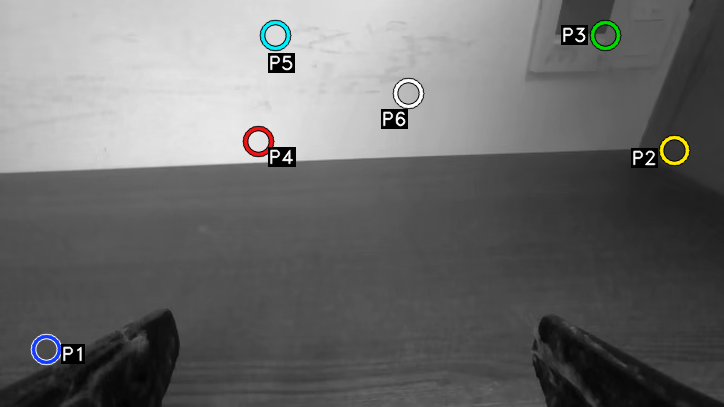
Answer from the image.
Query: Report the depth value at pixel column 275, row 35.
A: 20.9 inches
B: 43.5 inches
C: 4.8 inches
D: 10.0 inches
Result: A: 20.9 inches
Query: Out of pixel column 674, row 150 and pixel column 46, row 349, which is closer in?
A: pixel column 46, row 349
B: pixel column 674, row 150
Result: A: pixel column 46, row 349
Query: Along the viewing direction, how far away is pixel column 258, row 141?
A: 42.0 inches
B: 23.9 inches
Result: B: 23.9 inches
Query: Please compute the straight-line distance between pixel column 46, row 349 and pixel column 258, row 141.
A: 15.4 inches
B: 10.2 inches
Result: A: 15.4 inches
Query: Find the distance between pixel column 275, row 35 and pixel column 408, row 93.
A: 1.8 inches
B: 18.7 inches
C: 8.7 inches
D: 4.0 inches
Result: C: 8.7 inches
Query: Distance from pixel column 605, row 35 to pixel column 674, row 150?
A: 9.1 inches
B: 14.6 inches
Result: A: 9.1 inches
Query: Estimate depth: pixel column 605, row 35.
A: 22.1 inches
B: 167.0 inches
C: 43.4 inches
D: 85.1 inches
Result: A: 22.1 inches
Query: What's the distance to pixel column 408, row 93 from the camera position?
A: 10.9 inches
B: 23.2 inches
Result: B: 23.2 inches
